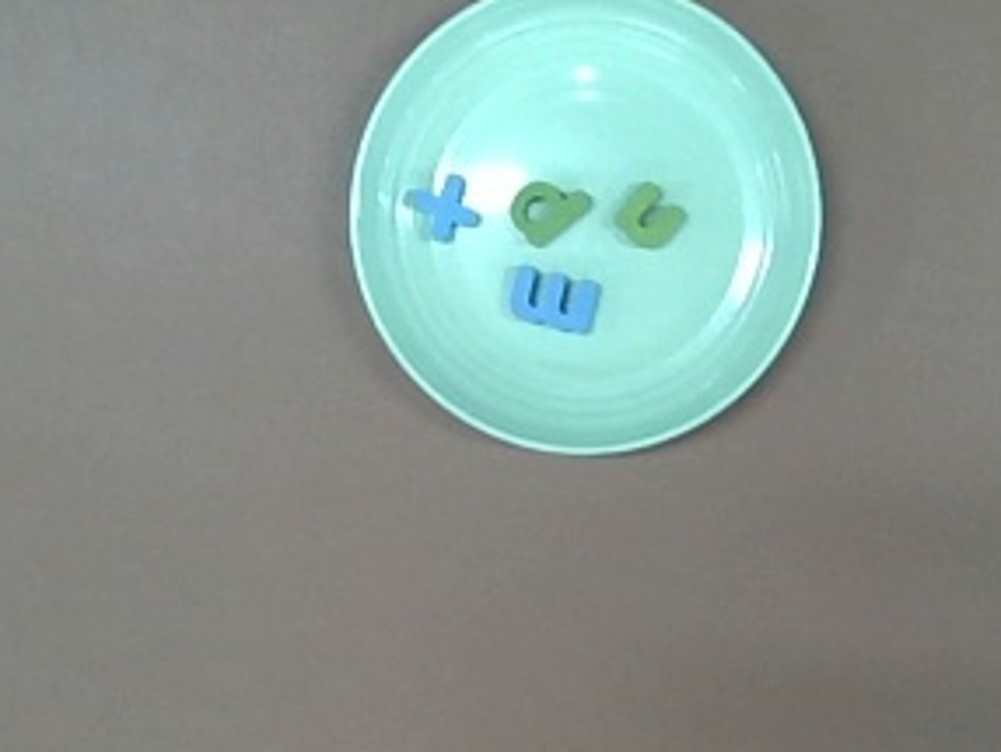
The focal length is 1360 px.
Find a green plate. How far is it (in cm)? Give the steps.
Location: (589, 386)
Opposite edges: (480, 427), (692, 5)
Span in pixels = sqrt((692 - 480)**2 + (427 - 5)**2) = 472 px
Actual span ~ 19.9 cm
Depth = focal length * actual span / span in pixels = 1360 * 19.9 / 472 = 57.3 cm
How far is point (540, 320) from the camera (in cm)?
60.1
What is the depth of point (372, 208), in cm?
58.2
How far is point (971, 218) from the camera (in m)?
0.600
